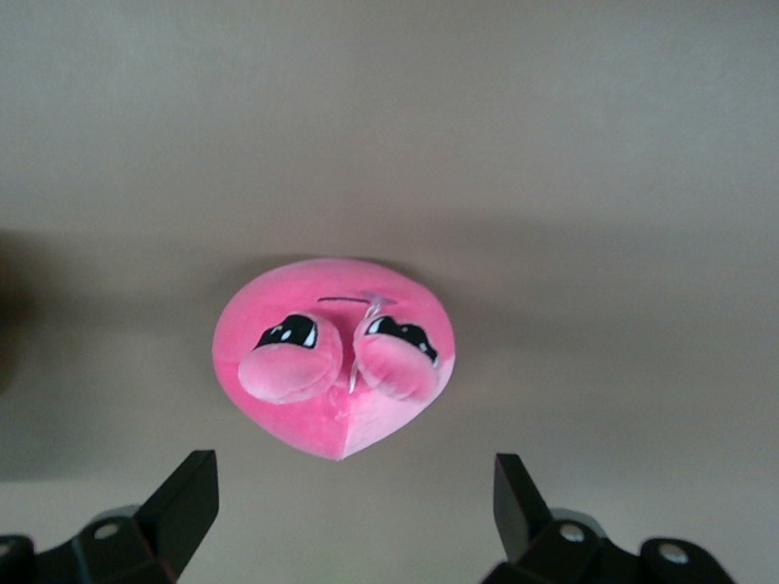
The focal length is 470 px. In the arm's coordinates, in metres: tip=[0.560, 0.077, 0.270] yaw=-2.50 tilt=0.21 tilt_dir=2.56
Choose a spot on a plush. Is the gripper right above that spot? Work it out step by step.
Plush: pixel (334, 347)
Where the gripper would land: (357, 344)
Gap right in the picture ≈ -0.013 m
Gap up in the picture ≈ 0.000 m
Picture right, in the arm's axes = (cos(yaw), sin(yaw)) = (cos(-2.50), sin(-2.50)) = (-0.801, -0.598)
Picture up, in the arm's axes = (-sin(yaw), cos(yaw)) = (0.598, -0.801)
Move = gap right × picture right + gap up × picture up = -0.013 × (-0.801, -0.598) + 0.000 × (0.598, -0.801) = (0.010, 0.008) m
Goal = tip + move = (0.560, 0.077) + (0.010, 0.008) = (0.570, 0.085) m
Distance to move = √(0.010² + 0.008²) = 0.013 m
Lined up (within 0.02 m)? 0.013 < 0.02, so yes
